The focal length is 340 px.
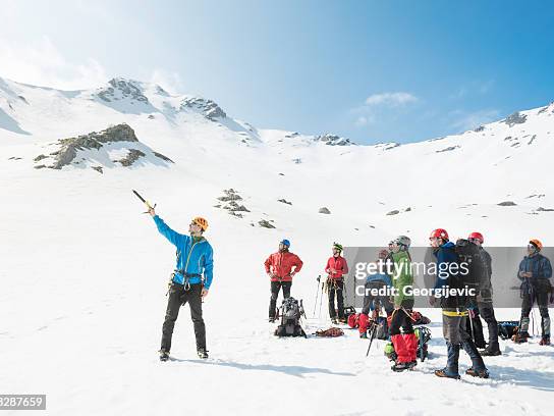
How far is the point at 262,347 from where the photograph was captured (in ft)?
26.5

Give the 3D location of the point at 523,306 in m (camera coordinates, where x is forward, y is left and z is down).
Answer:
(9.17, -6.73, 2.69)

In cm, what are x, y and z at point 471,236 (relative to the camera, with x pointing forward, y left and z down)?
(857, -492, 72)

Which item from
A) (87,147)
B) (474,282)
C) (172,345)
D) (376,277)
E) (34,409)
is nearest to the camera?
(34,409)

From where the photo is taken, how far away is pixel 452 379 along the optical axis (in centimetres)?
596

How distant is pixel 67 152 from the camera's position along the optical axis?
44.2 m

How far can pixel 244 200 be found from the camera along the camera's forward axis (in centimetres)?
4656

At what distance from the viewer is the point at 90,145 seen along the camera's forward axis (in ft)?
167

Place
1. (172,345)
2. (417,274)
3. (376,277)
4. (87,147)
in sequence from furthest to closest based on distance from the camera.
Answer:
(87,147) > (417,274) > (376,277) > (172,345)

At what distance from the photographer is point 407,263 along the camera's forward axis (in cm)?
778

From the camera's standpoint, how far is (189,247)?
7.08 meters

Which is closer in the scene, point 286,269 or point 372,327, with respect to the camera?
point 372,327

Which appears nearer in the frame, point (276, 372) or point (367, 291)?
point (276, 372)

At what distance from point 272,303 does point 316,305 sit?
435 cm

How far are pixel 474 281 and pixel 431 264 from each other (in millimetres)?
942

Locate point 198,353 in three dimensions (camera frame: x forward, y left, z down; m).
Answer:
(7.02, 1.60, 2.95)

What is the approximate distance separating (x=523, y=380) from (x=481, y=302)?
7.29ft

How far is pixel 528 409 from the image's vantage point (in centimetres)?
487

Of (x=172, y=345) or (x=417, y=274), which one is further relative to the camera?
(x=417, y=274)

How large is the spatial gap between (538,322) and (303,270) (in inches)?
552

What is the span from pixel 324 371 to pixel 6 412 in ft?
15.6

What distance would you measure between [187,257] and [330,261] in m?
6.04

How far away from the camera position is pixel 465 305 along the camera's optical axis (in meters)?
6.11
